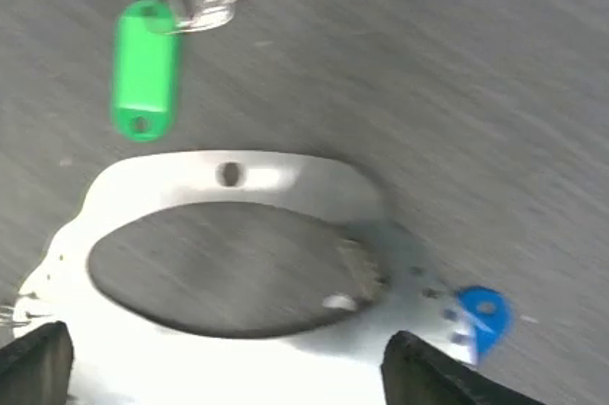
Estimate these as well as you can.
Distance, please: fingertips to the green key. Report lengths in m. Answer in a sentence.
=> Measured at the fingertips, my distance to the green key is 0.125 meters.
